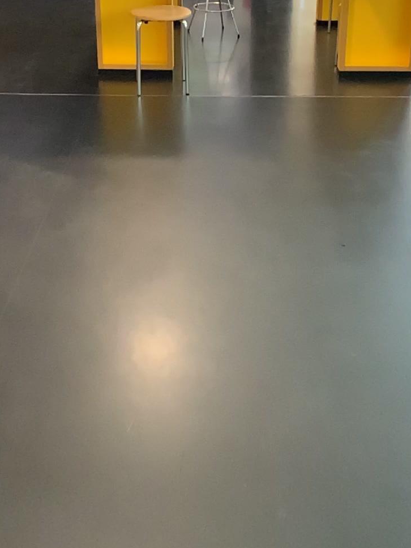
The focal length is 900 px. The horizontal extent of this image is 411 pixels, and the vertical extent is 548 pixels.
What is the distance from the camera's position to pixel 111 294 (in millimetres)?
3129

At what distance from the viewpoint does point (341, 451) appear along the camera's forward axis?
2406 millimetres

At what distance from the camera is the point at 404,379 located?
2679mm

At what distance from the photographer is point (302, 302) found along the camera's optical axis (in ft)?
10.1

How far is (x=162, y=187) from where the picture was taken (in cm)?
392

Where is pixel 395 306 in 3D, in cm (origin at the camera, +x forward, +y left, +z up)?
(304, -64, -11)

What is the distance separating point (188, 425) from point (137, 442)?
0.49ft

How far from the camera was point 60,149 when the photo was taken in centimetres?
429

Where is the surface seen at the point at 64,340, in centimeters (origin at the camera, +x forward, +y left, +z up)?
(287, 44, -20)

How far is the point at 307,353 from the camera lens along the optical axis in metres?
2.81

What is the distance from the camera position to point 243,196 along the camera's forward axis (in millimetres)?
3841

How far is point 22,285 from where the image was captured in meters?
3.17

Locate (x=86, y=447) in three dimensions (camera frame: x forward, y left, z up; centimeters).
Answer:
(243, 31, -44)
